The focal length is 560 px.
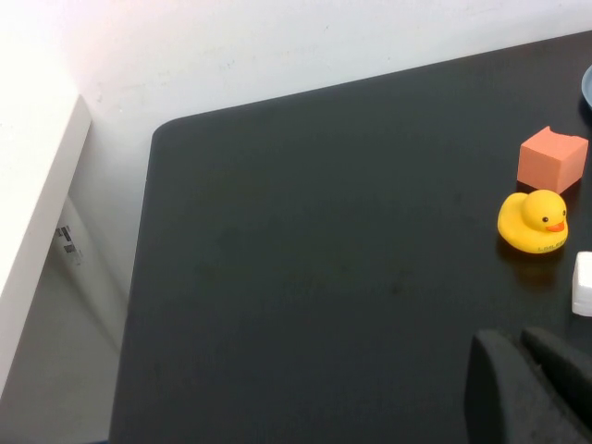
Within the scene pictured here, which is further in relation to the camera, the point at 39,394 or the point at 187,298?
the point at 39,394

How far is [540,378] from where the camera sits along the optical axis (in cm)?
9.2

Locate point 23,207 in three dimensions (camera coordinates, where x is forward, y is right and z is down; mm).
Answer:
(532, -257, -19)

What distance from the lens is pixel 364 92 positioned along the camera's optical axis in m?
0.708

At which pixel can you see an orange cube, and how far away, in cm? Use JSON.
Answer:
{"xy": [552, 160], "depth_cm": 47.8}

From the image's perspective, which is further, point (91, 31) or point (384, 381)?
point (91, 31)

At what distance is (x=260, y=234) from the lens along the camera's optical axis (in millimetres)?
519

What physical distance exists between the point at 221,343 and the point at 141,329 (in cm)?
7.2

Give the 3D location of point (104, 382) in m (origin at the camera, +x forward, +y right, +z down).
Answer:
(1.032, -0.352, 0.282)

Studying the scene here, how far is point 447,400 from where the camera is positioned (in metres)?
0.357

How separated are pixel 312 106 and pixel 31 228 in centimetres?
35.5

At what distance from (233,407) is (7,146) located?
441 mm

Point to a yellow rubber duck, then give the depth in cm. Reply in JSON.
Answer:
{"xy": [534, 223], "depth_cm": 42.9}

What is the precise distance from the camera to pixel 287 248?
49.8 centimetres

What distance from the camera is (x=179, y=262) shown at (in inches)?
19.98

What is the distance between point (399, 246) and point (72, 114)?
0.442 metres

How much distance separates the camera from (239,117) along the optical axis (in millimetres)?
716

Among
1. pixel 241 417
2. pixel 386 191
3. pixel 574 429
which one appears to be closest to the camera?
pixel 574 429

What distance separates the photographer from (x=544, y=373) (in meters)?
0.097
